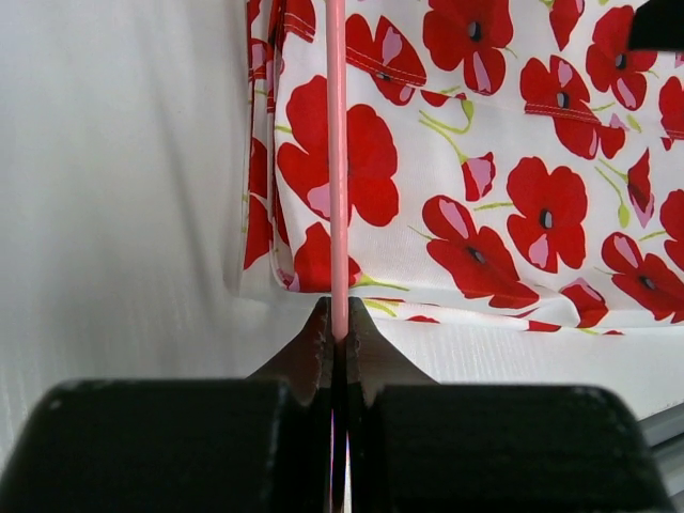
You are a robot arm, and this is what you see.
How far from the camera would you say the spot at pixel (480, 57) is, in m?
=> 0.224 m
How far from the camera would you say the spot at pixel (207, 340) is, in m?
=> 0.154 m
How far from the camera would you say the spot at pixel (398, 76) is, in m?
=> 0.200 m
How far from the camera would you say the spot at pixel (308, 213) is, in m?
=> 0.157 m
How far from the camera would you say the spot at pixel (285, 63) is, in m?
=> 0.161 m
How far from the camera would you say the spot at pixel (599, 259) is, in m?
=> 0.233 m
